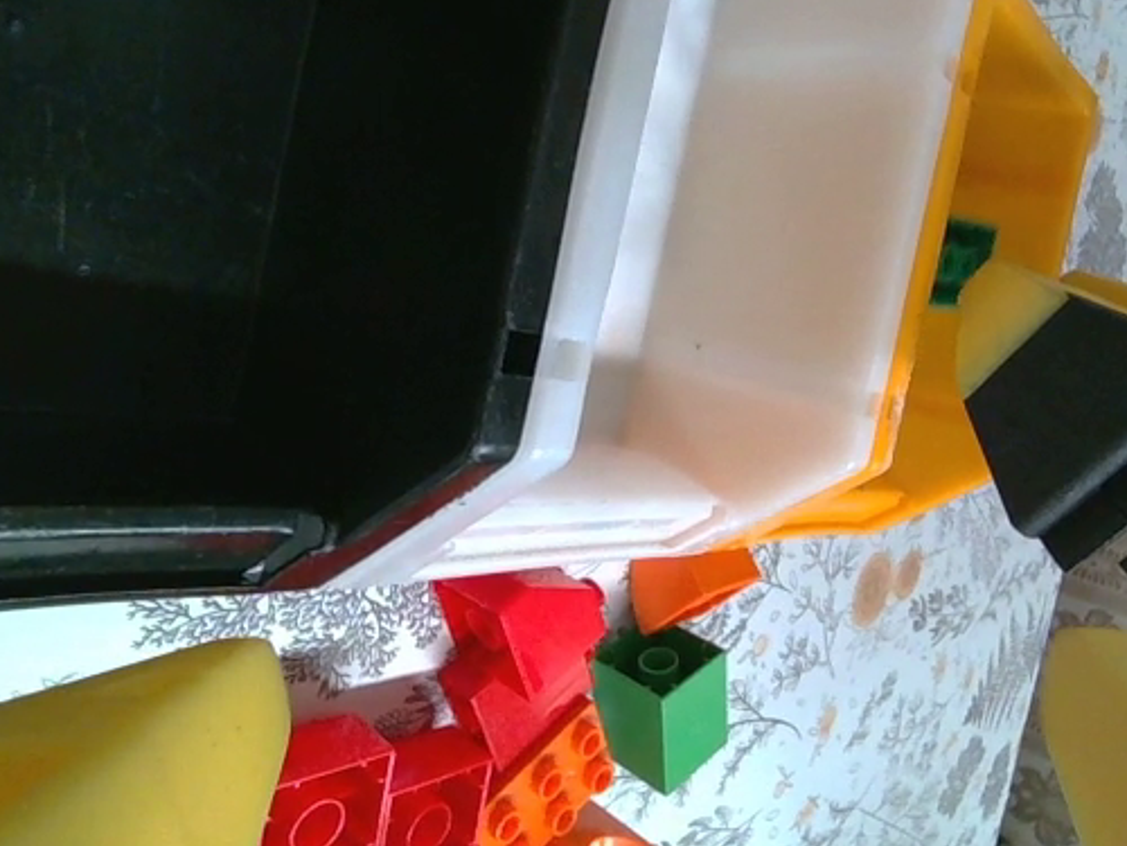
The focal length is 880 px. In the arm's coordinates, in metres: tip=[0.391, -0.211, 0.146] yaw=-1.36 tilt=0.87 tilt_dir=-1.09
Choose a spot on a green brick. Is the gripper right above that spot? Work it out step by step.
Green brick: pixel (657, 682)
Going straight down, the gripper lands at: (248, 462)
Gap right in the image ≈ 0.122 m
Gap up in the image ≈ -0.115 m
Image right, in the arm's axes = (cos(yaw), sin(yaw)) = (cos(-1.36), sin(-1.36)) = (0.209, -0.978)
Image up, in the arm's axes = (-sin(yaw), cos(yaw)) = (0.978, 0.209)
Move = gap right · image right + gap up · image up = 0.122 · (0.209, -0.978) + (-0.115) · (0.978, 0.209) = (-0.087, -0.143) m
New position = tip + move = (0.391, -0.211) + (-0.087, -0.143) = (0.304, -0.354) m
Distance to move = √((-0.087)² + (-0.143)²) = 0.167 m
Lined up (within 0.02 m)? 0.167 ≥ 0.02, so no
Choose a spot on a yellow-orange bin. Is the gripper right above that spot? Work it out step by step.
Yellow-orange bin: pixel (1017, 141)
Going straight down, the gripper lands at: (248, 462)
Gap right in the image ≈ 0.277 m
Gap up in the image ≈ 0.050 m
Image right, in the arm's axes = (cos(yaw), sin(yaw)) = (cos(-1.36), sin(-1.36)) = (0.209, -0.978)
Image up, in the arm's axes = (-sin(yaw), cos(yaw)) = (0.978, 0.209)
Move = gap right · image right + gap up · image up = 0.277 · (0.209, -0.978) + 0.050 · (0.978, 0.209) = (0.107, -0.260) m
New position = tip + move = (0.391, -0.211) + (0.107, -0.260) = (0.498, -0.471) m
Distance to move = √(0.107² + (-0.260)²) = 0.281 m
Lined up (within 0.02 m)? 0.281 ≥ 0.02, so no
